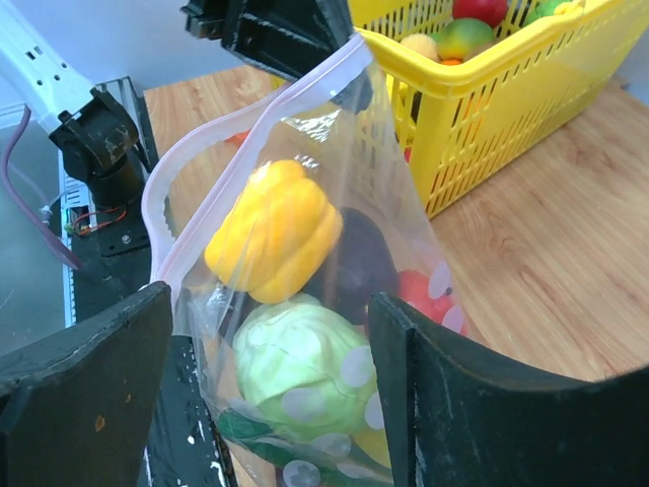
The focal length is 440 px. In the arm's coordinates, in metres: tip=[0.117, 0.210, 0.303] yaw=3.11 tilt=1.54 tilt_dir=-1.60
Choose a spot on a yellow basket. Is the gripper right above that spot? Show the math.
Yellow basket: pixel (498, 100)
Spot straight below the gripper: (289, 396)
Gap right in the image ~ 0.193 m
Gap up in the image ~ 0.269 m
Image right, in the arm's axes = (cos(yaw), sin(yaw)) = (cos(3.11), sin(3.11)) = (-1.000, 0.032)
Image up, in the arm's axes = (-sin(yaw), cos(yaw)) = (-0.032, -1.000)
Move = gap right * image right + gap up * image up = 0.193 * (-1.000, 0.032) + 0.269 * (-0.032, -1.000) = (-0.202, -0.263) m
Goal = tip + move = (0.117, 0.210) + (-0.202, -0.263) = (-0.085, -0.053) m
Length of the move = sqrt((-0.202)**2 + (-0.263)**2) = 0.332 m
Lined up (within 0.02 m)? 0.332 >= 0.02, so no
